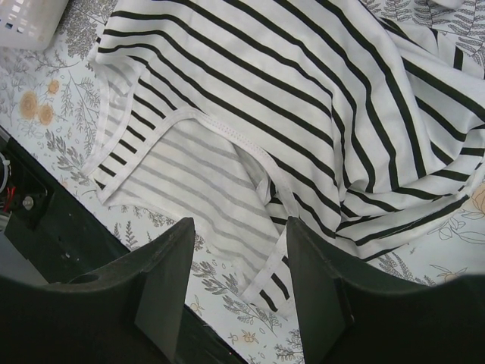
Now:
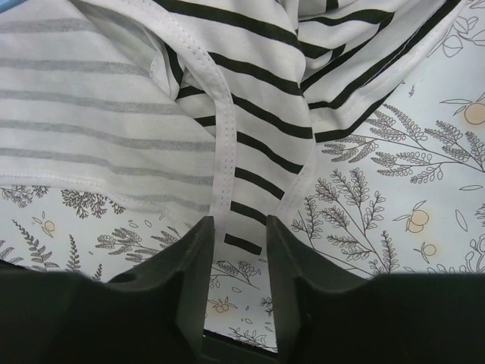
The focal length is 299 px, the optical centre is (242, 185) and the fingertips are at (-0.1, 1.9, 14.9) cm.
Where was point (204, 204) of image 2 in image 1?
[257, 268]
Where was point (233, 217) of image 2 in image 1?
[270, 282]
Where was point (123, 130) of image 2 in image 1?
[231, 213]
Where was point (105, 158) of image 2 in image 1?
[213, 220]
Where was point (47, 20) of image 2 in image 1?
[217, 147]
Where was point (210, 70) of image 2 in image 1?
[290, 200]
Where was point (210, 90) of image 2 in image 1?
[288, 208]
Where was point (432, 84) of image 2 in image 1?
[426, 251]
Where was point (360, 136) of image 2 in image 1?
[371, 265]
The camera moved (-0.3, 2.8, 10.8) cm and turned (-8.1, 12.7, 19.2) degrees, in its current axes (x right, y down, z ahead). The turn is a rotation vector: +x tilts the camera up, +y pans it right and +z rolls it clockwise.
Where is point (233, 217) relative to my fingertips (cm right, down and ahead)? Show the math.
In image 1: (270, 282)
Lens distortion: too large to triangulate
Estimated depth ≈ 16.4 cm
Right of the camera = (x - centre x) · depth / focal length = (233 - 242) · 16.4 / 299 = -0.5 cm
Down from the camera = (y - centre y) · depth / focal length = (217 - 185) · 16.4 / 299 = 1.8 cm
Offset = (right, down, depth) - fingertips = (-0.5, 1.8, 16.4) - (-0.1, 1.9, 14.9) = (-0.4, -0.1, 1.5) cm
Between the fingers? maybe
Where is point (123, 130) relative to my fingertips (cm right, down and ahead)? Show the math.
In image 1: (231, 213)
Lens distortion: small
Without the rotation = (231, 213) rotated by (8.1, -12.7, -19.2) degrees = (167, 185)
Disparity in y = 185 - 130 = 55 px
Pixels from centre = 185 - 185 = 0 px
Depth = (focal length · move down - pixels from centre · move ahead) / disparity = (299 · 2.8 - 0 · 10.8) / 55 = (837.2 - 0) / 55 = 837.2 / 55 = 15.2 cm
Right of the camera = (x - centre x) · depth / focal length = (123 - 242) · 15.2 / 299 = -6.0 cm
Down from the camera = (y - centre y) · depth / focal length = (130 - 185) · 15.2 / 299 = -2.8 cm
Offset = (right, down, depth) - fingertips = (-6.0, -2.8, 15.2) - (-0.1, 1.9, 14.9) = (-5.9, -4.7, 0.3) cm
Between the fingers? no
